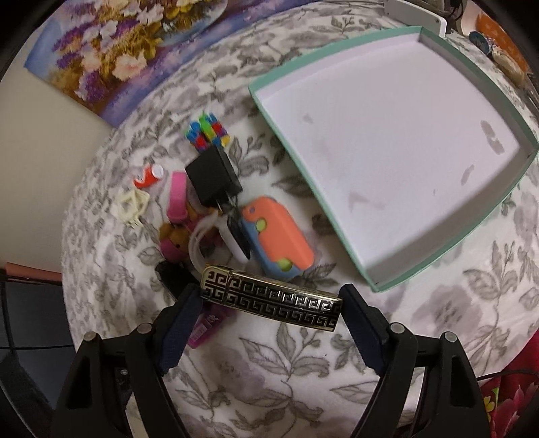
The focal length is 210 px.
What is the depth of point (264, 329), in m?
0.170
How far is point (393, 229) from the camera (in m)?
0.141
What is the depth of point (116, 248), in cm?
27.4
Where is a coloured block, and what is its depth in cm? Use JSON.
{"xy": [207, 131], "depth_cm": 18.3}
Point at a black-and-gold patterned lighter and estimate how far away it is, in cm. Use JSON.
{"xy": [270, 300], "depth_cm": 10.8}
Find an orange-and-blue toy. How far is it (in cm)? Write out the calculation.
Position in the image: (280, 236)
Edge pixels: (252, 201), (298, 275)
Apparent span = √((298 - 252)² + (275 - 201)²) = 87 px
Real span ≈ 7.0 cm
Depth = focal length · real span / apparent span = 210 · 7.0 / 87 = 16.9 cm
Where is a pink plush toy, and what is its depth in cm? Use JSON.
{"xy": [173, 243], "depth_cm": 18.1}
